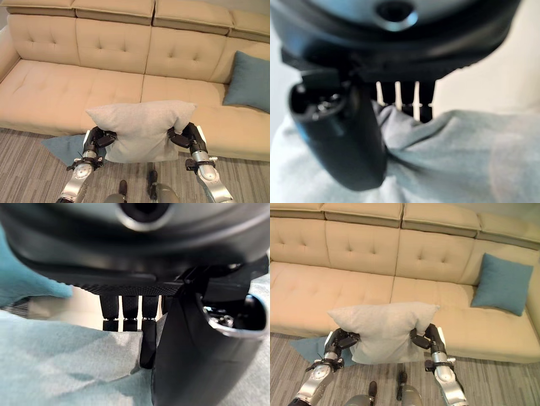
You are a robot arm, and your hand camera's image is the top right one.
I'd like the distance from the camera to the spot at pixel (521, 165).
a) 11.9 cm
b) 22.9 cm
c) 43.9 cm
a
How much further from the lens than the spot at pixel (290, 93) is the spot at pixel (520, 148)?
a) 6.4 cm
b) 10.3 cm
a
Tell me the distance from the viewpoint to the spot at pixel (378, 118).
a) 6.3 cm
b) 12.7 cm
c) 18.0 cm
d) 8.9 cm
b
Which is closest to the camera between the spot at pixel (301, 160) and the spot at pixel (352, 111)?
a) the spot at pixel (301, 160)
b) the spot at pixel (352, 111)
b
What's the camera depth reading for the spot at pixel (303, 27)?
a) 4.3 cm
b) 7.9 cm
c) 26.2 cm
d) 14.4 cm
a
